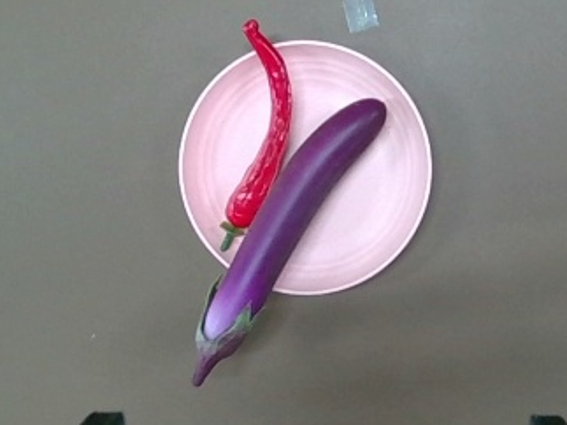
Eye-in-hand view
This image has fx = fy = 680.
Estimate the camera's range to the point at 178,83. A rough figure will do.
56 cm or so.
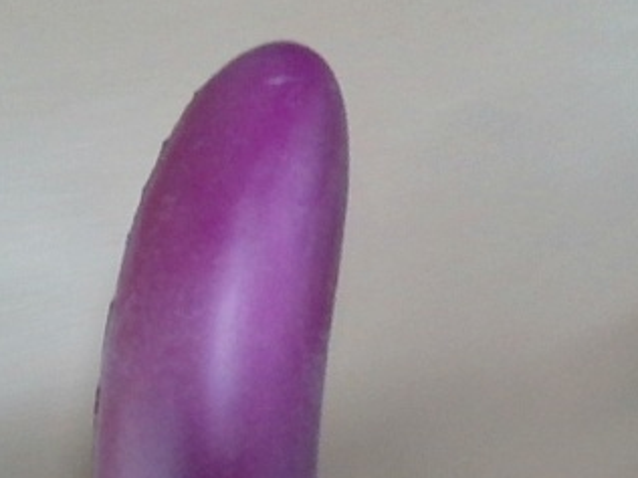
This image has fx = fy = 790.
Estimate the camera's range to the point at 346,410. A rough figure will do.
23 cm or so.
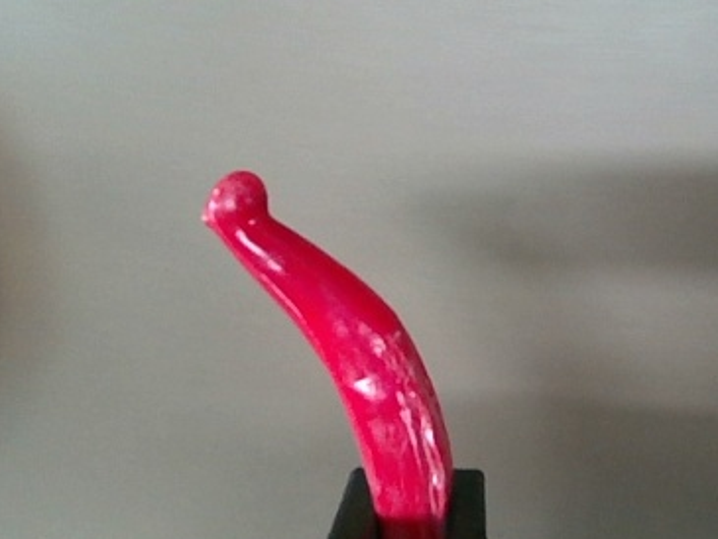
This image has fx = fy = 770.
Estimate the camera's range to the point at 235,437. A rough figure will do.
28 cm or so.
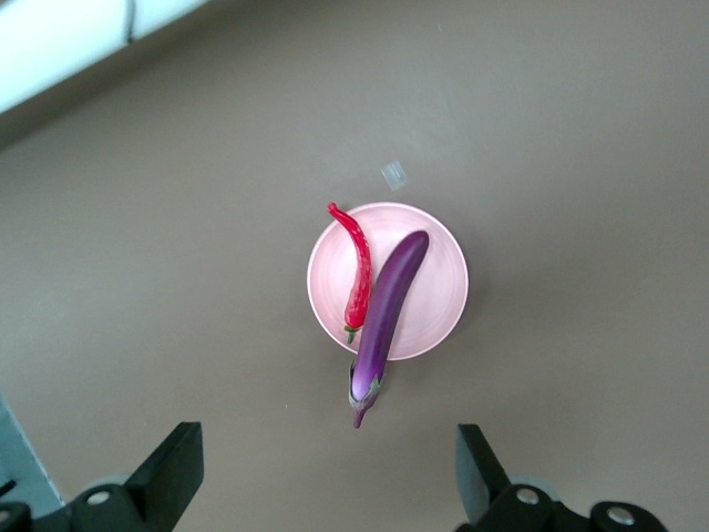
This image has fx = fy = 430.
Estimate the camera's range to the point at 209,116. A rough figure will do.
54 cm or so.
